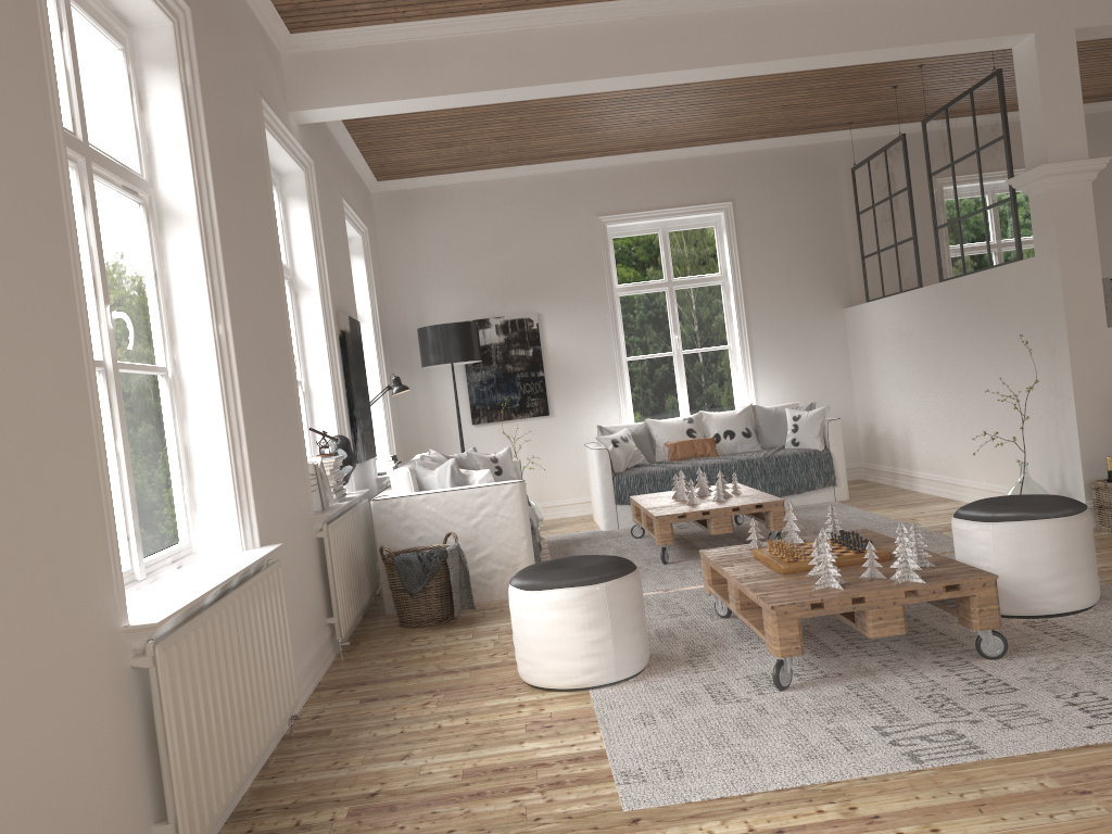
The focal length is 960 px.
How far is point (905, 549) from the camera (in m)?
3.24
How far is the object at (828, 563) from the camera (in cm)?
335.0
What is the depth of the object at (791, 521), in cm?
425.4
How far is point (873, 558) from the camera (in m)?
3.37
